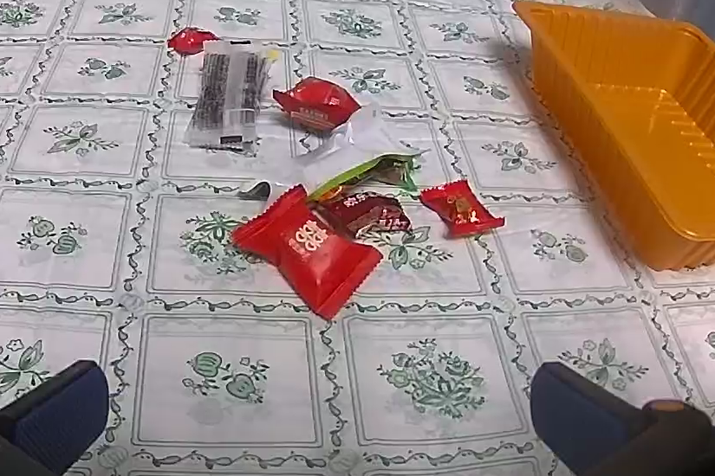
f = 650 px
Rejecting the object shown higher in the frame, which of the small red candy @ <320, 106> or the red snack packet @ <325, 266> would be chosen? Answer: the red snack packet
Suppose the orange tray @ <700, 168> gets bumped leftward in the photo. Does that move it toward the centre? Answer: yes
